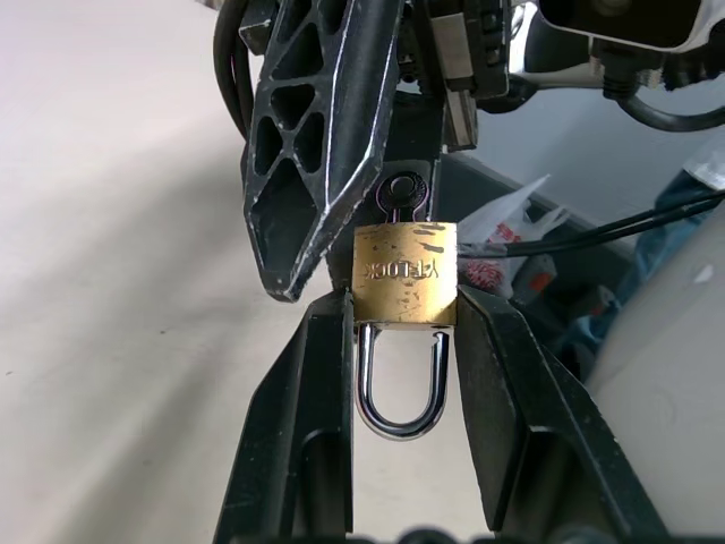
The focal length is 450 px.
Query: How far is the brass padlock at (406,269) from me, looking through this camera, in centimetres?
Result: 10
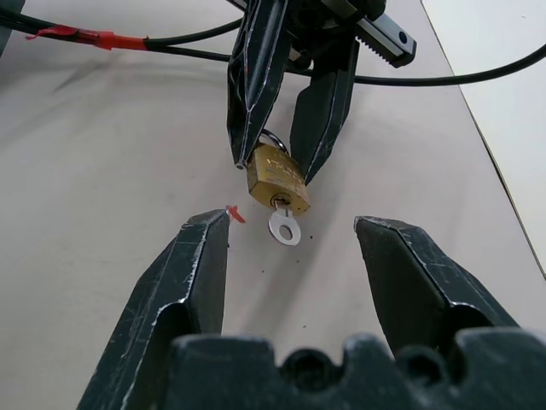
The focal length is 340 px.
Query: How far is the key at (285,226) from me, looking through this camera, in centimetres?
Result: 14
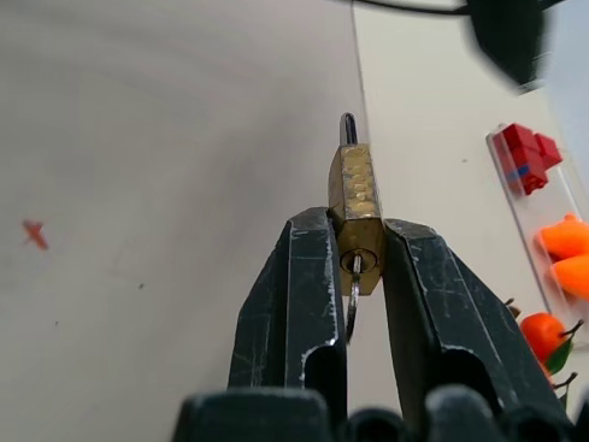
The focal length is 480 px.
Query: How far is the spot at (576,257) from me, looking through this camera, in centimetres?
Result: 45
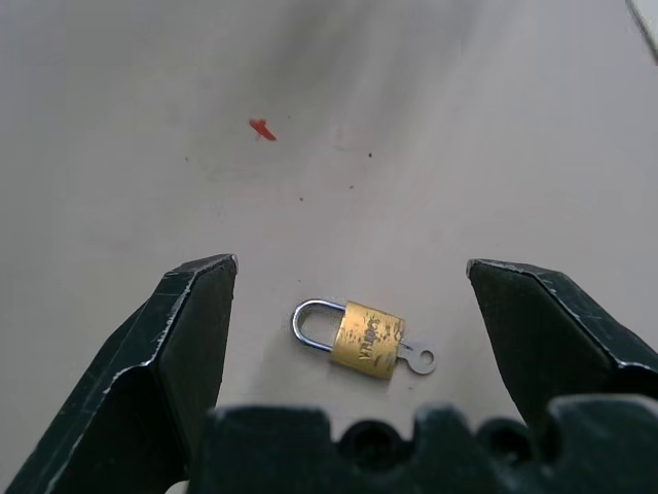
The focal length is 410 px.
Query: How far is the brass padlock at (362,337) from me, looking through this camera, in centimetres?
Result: 15
